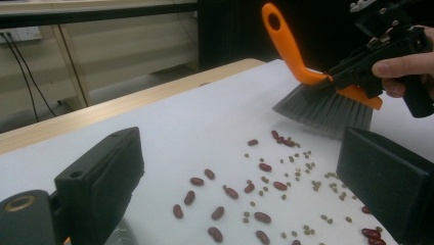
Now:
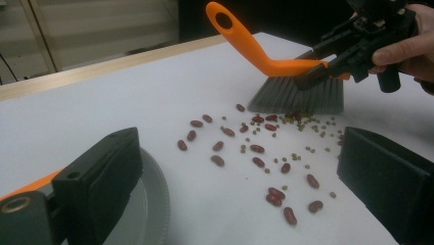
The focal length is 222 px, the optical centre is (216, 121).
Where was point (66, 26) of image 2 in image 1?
[93, 53]
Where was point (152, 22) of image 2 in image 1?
[172, 45]
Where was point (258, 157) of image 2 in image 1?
[263, 229]
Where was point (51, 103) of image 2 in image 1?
[53, 154]
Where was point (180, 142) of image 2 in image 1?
[176, 207]
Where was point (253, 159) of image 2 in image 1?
[257, 233]
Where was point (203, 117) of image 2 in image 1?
[205, 172]
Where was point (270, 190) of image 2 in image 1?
out of view
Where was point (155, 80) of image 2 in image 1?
[160, 123]
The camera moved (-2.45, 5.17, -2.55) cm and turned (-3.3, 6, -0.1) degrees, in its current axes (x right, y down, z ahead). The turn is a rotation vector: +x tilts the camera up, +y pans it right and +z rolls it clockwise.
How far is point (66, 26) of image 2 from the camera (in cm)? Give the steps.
Match in image 1: (93, 53)
Lens distortion: small
Without the rotation = (93, 53) rotated by (3.3, -6, 0.1) degrees = (58, 33)
Parallax in x = 58 - 66 = -8 px, too small to triangulate
Depth ≈ 120.4 cm
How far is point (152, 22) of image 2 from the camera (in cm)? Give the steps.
Match in image 1: (172, 45)
Lens distortion: small
Without the rotation = (172, 45) rotated by (3.3, -6, 0.1) degrees = (146, 28)
Parallax in x = 146 - 152 = -6 px, too small to triangulate
Depth ≈ 153.5 cm
